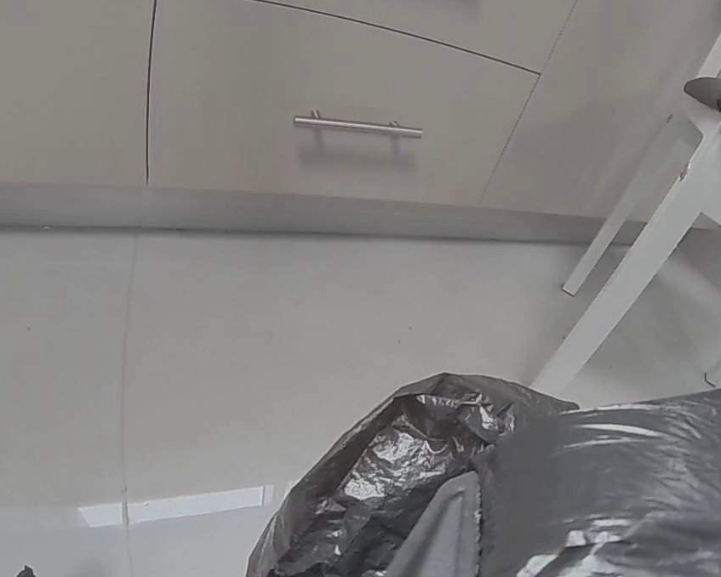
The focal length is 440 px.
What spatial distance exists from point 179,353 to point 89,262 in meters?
0.19

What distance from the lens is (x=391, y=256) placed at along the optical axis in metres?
0.70

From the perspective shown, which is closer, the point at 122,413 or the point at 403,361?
the point at 122,413

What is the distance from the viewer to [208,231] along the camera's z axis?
637mm

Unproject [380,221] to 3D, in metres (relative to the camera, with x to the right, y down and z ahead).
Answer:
(0.029, -0.107, 0.704)

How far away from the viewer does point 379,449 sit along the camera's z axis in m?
0.11

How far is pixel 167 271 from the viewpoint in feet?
1.86

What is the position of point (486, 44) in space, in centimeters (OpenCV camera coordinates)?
(13.7, -28.8, 45.7)

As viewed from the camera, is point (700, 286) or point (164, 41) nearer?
point (164, 41)

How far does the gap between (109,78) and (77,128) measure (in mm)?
67

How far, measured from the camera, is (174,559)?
0.34m

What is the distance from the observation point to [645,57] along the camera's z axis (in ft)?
1.65

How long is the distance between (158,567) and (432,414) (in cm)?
35.8

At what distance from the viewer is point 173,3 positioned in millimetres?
364

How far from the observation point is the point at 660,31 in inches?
18.53

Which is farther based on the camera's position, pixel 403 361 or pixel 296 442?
pixel 403 361

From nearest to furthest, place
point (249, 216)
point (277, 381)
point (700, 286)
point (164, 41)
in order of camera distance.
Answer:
point (164, 41) → point (277, 381) → point (249, 216) → point (700, 286)

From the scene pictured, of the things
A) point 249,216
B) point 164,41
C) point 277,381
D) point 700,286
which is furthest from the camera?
point 700,286

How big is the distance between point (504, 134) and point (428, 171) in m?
0.12

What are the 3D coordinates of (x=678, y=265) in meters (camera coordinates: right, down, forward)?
(0.824, -0.053, 0.953)

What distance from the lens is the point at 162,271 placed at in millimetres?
566

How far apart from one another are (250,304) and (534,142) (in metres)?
0.45

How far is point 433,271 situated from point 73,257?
512 mm
